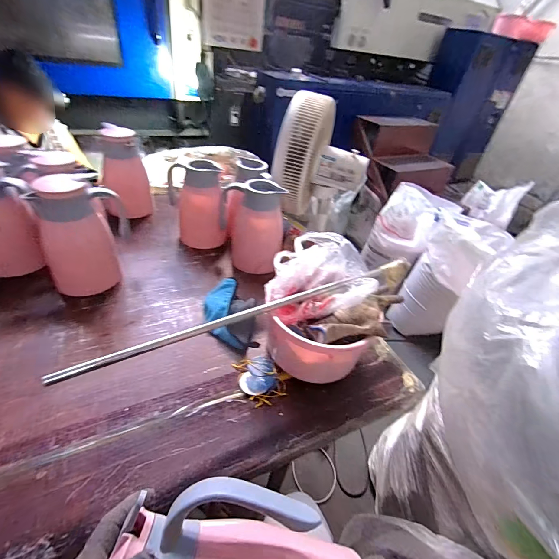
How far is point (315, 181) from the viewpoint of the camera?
0.97 m

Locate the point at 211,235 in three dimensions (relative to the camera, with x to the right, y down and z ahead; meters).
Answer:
(-0.194, -0.127, 0.878)

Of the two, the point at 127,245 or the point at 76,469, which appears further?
the point at 127,245

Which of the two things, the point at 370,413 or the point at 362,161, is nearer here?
the point at 370,413

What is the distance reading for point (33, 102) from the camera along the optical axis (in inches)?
51.61

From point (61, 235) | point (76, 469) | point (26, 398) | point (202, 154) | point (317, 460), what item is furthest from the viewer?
point (202, 154)

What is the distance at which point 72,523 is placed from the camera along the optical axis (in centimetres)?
40.0

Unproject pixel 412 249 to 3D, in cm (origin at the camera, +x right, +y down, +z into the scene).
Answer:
(74.1, -16.8, 171.1)

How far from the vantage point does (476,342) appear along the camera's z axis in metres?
0.53

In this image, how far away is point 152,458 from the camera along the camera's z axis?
18.52 inches

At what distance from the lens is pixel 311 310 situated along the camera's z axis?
0.57 m

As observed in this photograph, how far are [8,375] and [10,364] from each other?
2.1 cm

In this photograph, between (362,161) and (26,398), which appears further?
(362,161)

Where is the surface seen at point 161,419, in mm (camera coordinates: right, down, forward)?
(-198, 235, 514)

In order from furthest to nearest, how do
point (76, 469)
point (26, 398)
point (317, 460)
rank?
point (317, 460)
point (26, 398)
point (76, 469)

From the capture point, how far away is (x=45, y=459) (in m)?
0.45

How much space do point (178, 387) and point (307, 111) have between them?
0.74 m

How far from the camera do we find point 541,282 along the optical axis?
56.4 centimetres

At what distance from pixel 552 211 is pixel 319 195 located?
594mm

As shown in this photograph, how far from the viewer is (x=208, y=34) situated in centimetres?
168.4

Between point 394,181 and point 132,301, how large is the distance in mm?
2156

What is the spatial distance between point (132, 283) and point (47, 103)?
1.21 metres

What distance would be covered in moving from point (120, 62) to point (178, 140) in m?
0.57
